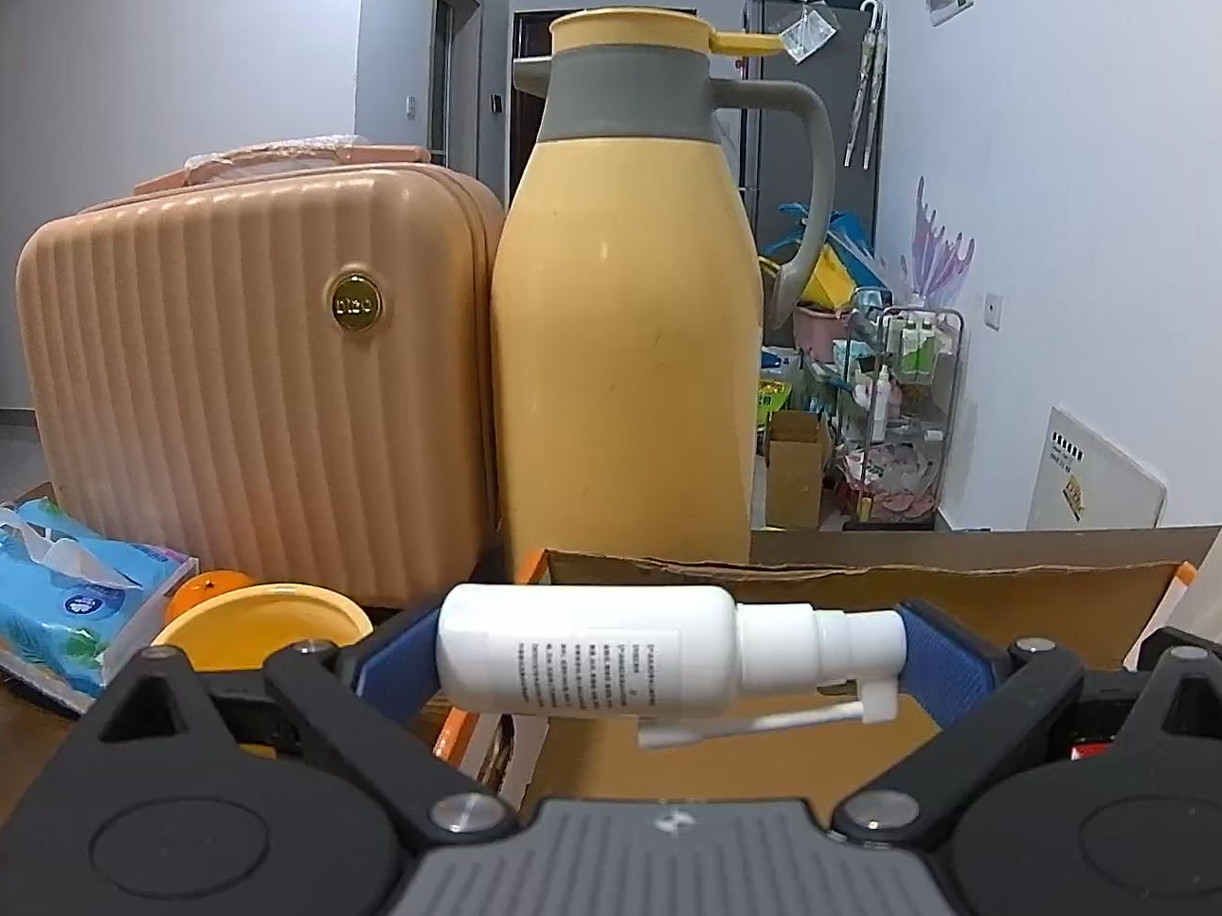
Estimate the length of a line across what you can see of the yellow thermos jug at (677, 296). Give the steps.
Real size: about 14.7 cm
Edge pixels: (492, 277), (792, 308)
Apparent size = sqrt((792 - 492)^2 + (308 - 277)^2) = 302 px
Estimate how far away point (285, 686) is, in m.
0.078
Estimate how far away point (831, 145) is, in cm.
32.4
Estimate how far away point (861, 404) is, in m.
2.038
